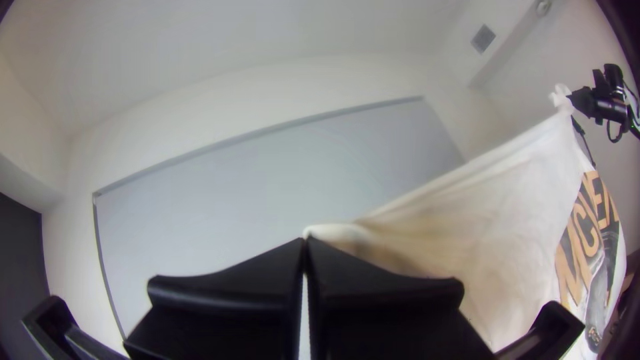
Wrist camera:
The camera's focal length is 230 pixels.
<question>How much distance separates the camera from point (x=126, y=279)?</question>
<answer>approx. 67.1 centimeters</answer>
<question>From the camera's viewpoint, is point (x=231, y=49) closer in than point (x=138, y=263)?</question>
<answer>no</answer>
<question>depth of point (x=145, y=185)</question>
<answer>approx. 82.1 centimeters</answer>
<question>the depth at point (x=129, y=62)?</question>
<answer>approx. 74.3 centimeters</answer>
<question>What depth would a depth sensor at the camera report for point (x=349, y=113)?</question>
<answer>approx. 100.3 centimeters</answer>
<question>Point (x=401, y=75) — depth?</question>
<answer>approx. 115.2 centimeters</answer>
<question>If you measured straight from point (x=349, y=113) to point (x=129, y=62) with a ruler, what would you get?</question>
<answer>approx. 110.3 centimeters</answer>
